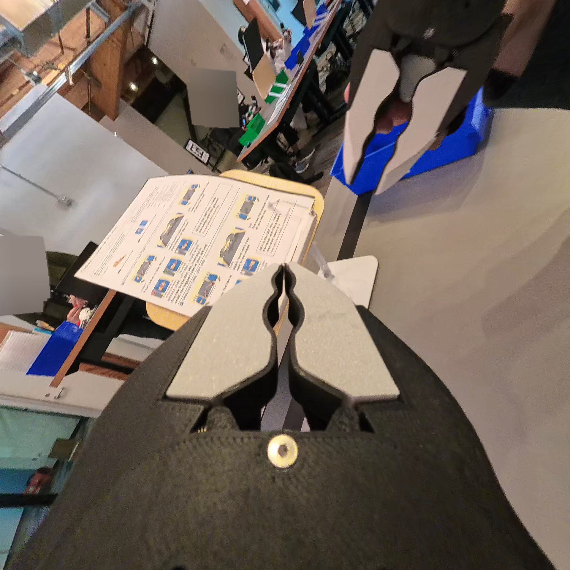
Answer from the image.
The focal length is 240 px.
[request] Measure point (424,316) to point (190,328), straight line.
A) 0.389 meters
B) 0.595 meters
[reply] A)
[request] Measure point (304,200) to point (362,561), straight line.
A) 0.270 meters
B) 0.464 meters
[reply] B)
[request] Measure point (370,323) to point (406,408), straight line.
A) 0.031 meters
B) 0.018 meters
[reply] A)
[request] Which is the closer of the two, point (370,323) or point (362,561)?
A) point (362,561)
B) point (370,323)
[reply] A)
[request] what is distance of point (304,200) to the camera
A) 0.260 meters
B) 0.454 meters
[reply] B)
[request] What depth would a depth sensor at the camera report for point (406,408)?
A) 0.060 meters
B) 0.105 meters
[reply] A)
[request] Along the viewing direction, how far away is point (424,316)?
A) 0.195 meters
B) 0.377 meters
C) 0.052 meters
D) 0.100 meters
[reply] B)
